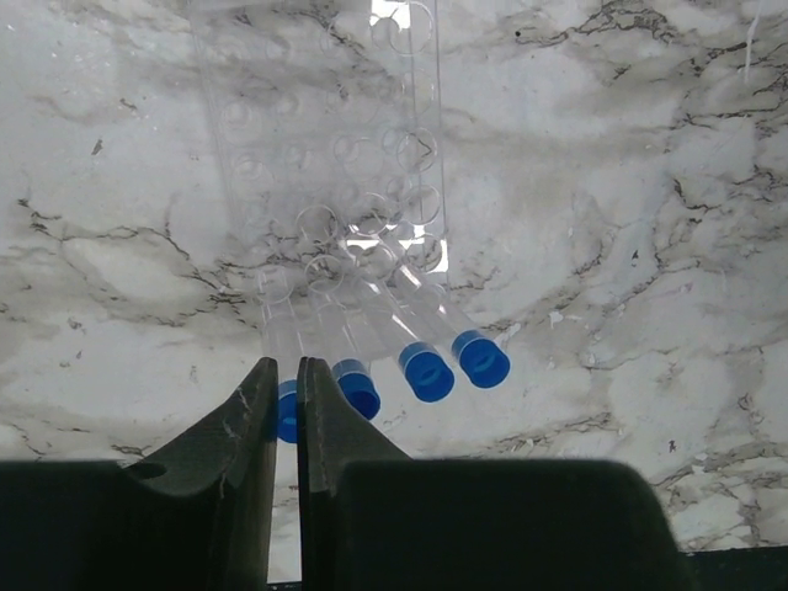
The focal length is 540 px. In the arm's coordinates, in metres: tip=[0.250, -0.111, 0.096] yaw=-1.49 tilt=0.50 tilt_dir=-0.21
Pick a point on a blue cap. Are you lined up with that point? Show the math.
Blue cap: pixel (478, 353)
Going straight down, the gripper lands at: (269, 270)
Offset right in the image ≈ 0.056 m
Offset up in the image ≈ -0.001 m
Image right, in the arm's axes = (cos(yaw), sin(yaw)) = (cos(-1.49), sin(-1.49)) = (0.081, -0.997)
Image up, in the arm's axes = (-sin(yaw), cos(yaw)) = (0.997, 0.081)
Move = offset right · image right + offset up · image up = 0.056 · (0.081, -0.997) + (-0.001) · (0.997, 0.081) = (0.004, -0.056) m
Goal = tip + move = (0.250, -0.111) + (0.004, -0.056) = (0.254, -0.167) m
Distance to move = √(0.004² + (-0.056)²) = 0.056 m
Lined up (within 0.02 m)? 0.056 ≥ 0.02, so no
